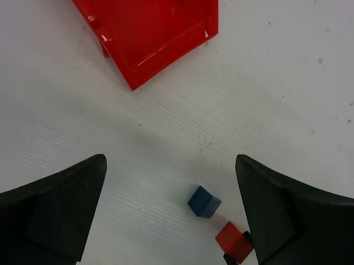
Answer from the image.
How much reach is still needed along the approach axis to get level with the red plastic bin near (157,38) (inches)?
6.8in
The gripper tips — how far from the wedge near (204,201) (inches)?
4.8in
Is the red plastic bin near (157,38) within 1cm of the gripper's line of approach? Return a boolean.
False
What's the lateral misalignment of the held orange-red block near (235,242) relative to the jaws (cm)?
7.5cm to the right
